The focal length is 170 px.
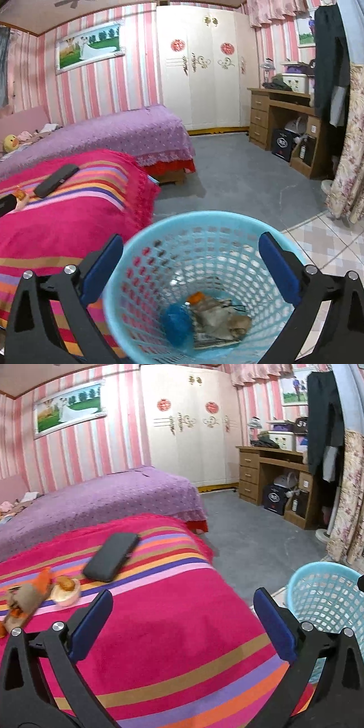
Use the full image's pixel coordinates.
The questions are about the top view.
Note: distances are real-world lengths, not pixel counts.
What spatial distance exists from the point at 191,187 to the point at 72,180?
38.63 inches

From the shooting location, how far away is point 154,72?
8.163 ft

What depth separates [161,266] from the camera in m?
0.272

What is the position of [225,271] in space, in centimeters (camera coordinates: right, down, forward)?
(8.6, 18.0, 30.7)

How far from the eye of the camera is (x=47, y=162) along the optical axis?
0.505 m

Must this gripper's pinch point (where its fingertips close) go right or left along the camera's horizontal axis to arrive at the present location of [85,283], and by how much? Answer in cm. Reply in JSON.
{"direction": "left", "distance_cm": 5.3}

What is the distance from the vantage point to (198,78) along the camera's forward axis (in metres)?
2.134

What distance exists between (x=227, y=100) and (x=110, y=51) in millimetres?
2151

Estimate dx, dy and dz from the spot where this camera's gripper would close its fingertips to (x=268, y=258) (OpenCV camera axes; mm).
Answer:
(46, 9, -39)

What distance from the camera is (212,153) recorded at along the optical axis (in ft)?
6.134

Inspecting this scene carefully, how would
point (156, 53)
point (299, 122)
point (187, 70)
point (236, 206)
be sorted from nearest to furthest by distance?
point (236, 206) → point (299, 122) → point (187, 70) → point (156, 53)

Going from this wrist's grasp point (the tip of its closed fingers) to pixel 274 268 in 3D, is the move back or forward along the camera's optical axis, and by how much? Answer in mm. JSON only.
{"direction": "back", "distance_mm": 49}

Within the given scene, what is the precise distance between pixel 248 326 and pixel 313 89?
198.6 cm

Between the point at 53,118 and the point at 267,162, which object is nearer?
the point at 267,162

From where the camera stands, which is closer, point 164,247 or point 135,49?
point 164,247

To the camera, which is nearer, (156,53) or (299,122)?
(299,122)

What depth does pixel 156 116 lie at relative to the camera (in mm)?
1335

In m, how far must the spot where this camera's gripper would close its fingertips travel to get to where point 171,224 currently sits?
0.140

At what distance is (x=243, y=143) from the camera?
6.961 feet

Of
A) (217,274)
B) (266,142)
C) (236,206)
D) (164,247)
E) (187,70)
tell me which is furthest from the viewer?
(187,70)

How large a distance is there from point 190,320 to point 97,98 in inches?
125.14

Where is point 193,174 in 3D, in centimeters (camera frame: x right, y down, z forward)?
(9.4, -6.1, 146.6)

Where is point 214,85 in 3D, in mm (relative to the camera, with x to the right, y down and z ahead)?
(469, -1420, 2224)

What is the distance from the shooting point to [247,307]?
0.278m

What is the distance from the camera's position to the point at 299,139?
1.365 metres

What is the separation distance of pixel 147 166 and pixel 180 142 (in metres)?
0.277

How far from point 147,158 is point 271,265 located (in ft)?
3.611
